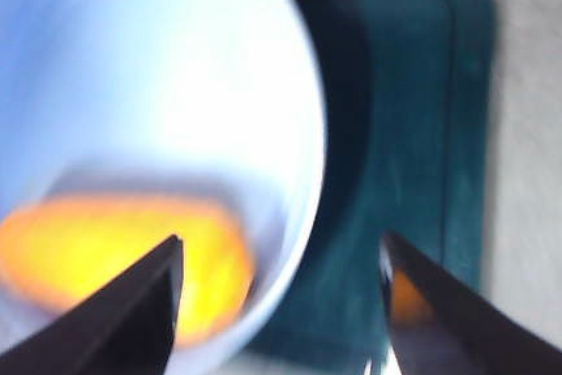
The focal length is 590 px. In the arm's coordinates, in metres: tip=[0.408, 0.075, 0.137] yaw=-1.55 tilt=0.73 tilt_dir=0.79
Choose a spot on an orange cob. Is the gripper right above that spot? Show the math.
Orange cob: pixel (102, 256)
Spot straight below the gripper: (432, 226)
Offset right in the picture ≈ -0.112 m
Offset up in the picture ≈ -0.014 m
Picture right, in the arm's axes = (cos(yaw), sin(yaw)) = (cos(-1.55), sin(-1.55)) = (0.021, -1.000)
Picture up, in the arm's axes = (-sin(yaw), cos(yaw)) = (1.000, 0.021)
Move = offset right × picture right + offset up × picture up = -0.112 × (0.021, -1.000) + (-0.014) × (1.000, 0.021) = (-0.016, 0.112) m
New position = tip + move = (0.408, 0.075) + (-0.016, 0.112) = (0.392, 0.187) m
Distance to move = √((-0.016)² + 0.112²) = 0.113 m
Lined up (within 0.02 m)? 0.113 ≥ 0.02, so no
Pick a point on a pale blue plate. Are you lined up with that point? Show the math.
Pale blue plate: pixel (128, 21)
Spot straight below the gripper: (432, 226)
Offset right in the picture ≈ -0.135 m
Offset up in the picture ≈ 0.089 m
Picture right, in the arm's axes = (cos(yaw), sin(yaw)) = (cos(-1.55), sin(-1.55)) = (0.021, -1.000)
Picture up, in the arm's axes = (-sin(yaw), cos(yaw)) = (1.000, 0.021)
Move = offset right × picture right + offset up × picture up = -0.135 × (0.021, -1.000) + 0.089 × (1.000, 0.021) = (0.086, 0.137) m
New position = tip + move = (0.408, 0.075) + (0.086, 0.137) = (0.494, 0.212) m
Distance to move = √(0.086² + 0.137²) = 0.162 m
Lined up (within 0.02 m)? 0.162 ≥ 0.02, so no
